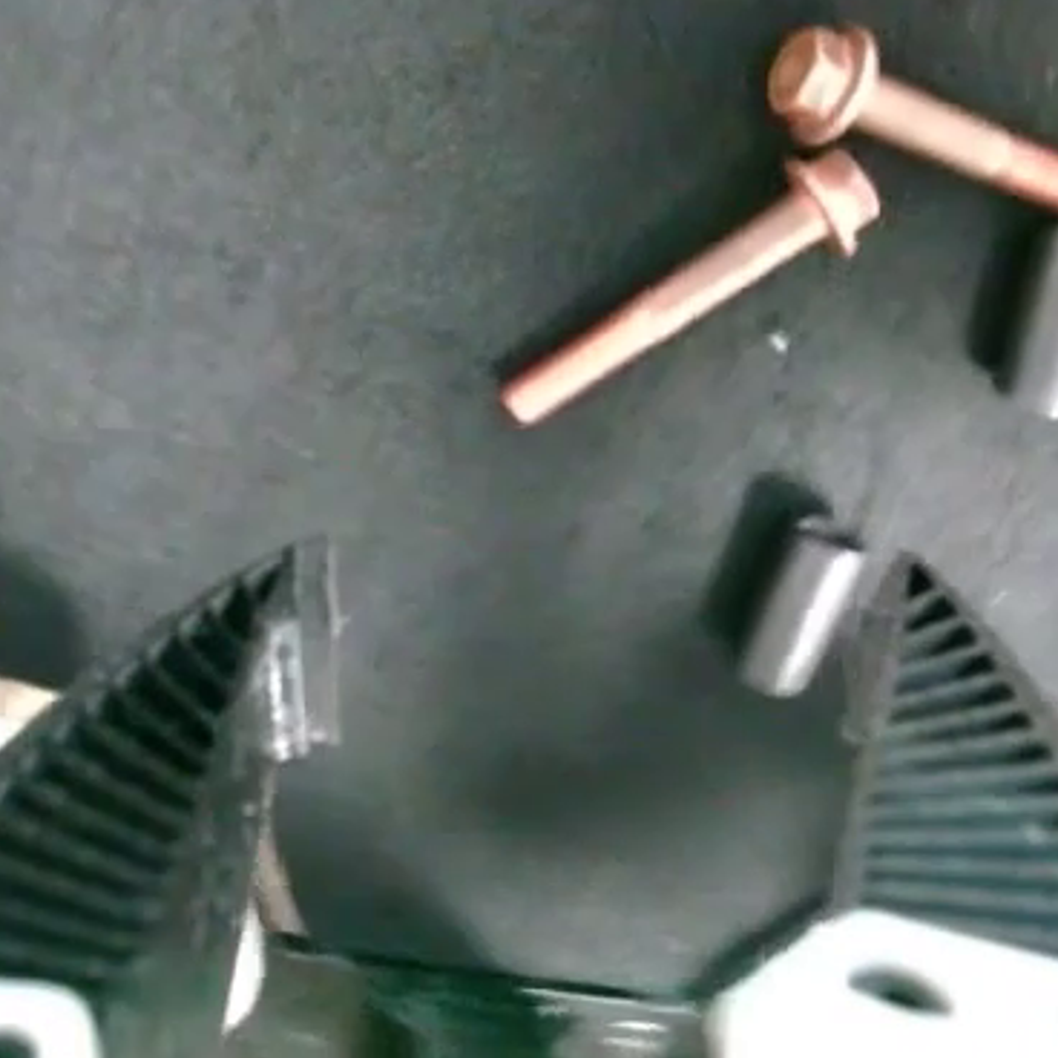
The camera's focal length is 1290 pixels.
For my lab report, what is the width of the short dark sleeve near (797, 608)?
1.7 cm
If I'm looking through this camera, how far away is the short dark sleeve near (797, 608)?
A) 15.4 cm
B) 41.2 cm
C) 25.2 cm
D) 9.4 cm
C
